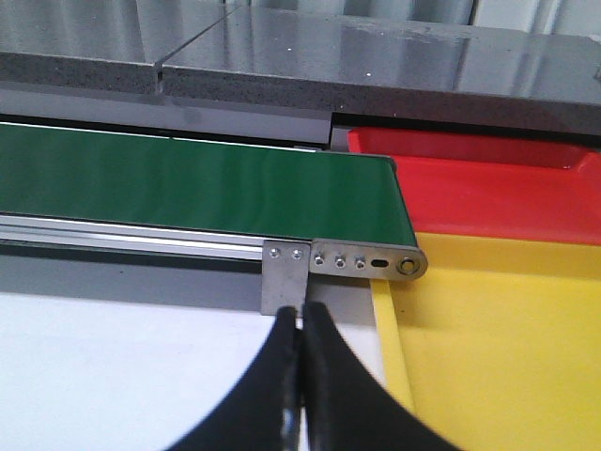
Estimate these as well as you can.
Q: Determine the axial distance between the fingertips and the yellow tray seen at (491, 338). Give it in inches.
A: roughly 7.6 inches
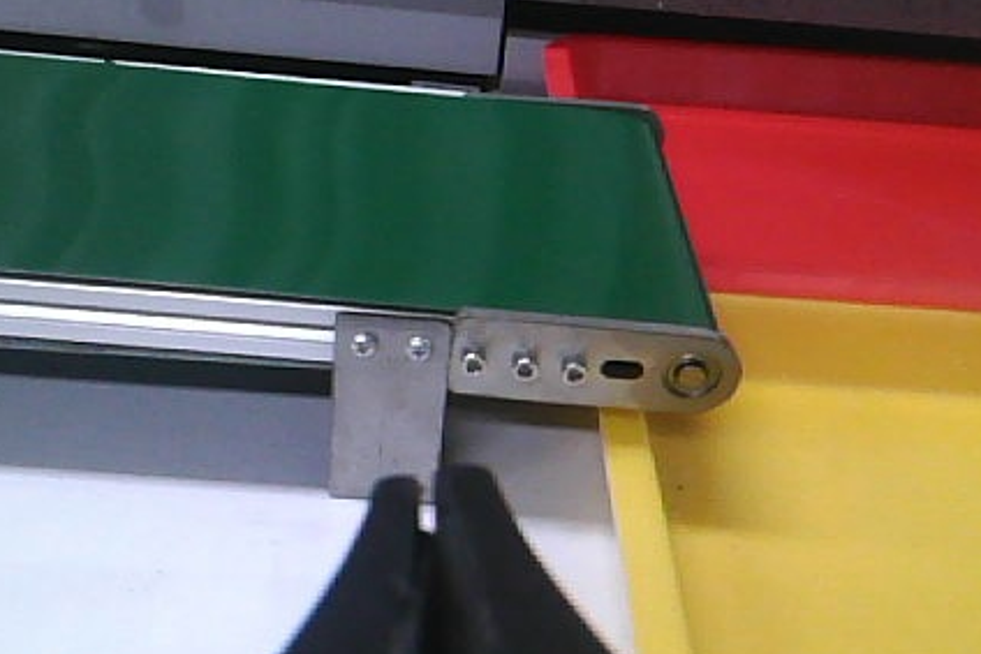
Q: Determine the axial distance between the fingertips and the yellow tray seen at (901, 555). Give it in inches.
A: roughly 7.6 inches
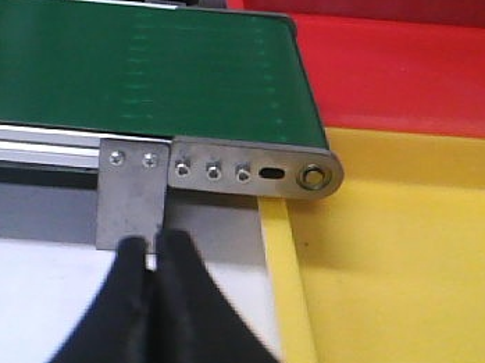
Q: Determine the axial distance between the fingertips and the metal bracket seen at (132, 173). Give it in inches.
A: roughly 7.7 inches
